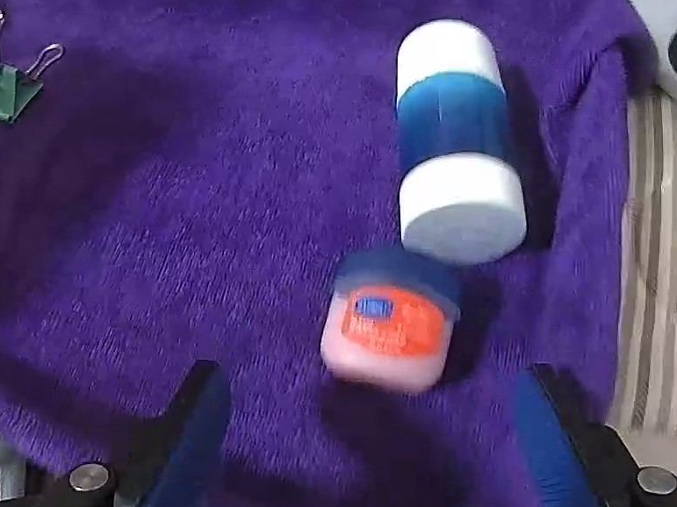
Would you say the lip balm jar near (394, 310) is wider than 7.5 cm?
no

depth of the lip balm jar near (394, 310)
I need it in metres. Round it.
0.14 m

